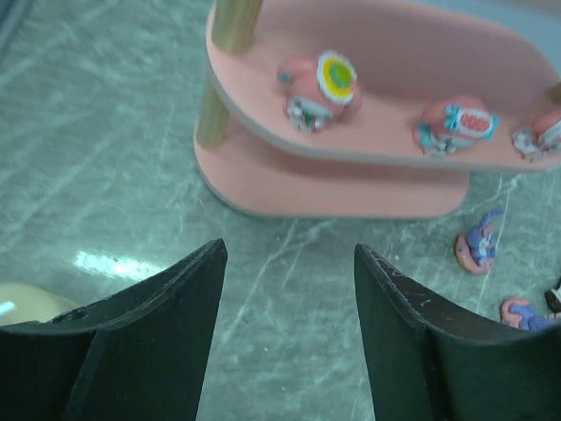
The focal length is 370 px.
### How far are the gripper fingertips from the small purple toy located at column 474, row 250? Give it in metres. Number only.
0.436

